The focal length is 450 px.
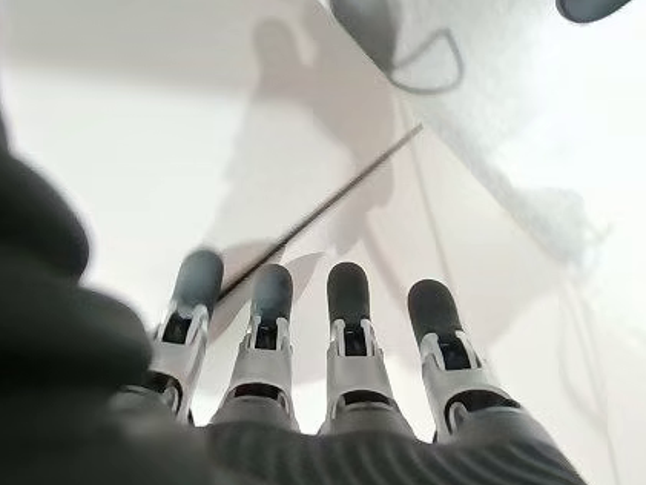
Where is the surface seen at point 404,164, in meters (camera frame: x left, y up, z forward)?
(-0.060, 0.057, 0.356)

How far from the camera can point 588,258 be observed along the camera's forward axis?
53.3cm

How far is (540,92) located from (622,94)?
0.071 metres

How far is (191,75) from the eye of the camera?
21.7 cm

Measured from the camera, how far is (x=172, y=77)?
0.206 m

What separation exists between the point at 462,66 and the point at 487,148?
0.293 feet

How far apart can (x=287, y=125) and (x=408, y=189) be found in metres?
0.111

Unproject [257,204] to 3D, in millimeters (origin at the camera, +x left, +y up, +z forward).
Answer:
(28, 16, 191)

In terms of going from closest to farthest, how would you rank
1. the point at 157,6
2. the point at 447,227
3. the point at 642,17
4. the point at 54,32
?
the point at 54,32 → the point at 157,6 → the point at 447,227 → the point at 642,17

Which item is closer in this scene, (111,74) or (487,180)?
(111,74)

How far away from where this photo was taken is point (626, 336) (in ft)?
1.772

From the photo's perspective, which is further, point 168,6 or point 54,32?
point 168,6

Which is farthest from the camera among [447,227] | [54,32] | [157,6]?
[447,227]

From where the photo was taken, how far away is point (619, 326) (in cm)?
54.1

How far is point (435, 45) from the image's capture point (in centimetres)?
52.0

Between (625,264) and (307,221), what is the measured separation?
1.495 feet

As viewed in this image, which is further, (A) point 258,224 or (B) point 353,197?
(B) point 353,197

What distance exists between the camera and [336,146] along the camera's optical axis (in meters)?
0.292

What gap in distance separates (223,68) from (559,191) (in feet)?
1.358

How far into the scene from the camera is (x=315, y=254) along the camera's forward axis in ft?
0.655

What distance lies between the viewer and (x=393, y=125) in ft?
1.326

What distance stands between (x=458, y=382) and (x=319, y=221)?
0.133 meters

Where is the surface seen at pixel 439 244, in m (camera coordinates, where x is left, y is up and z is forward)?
(-0.075, -0.002, 0.305)
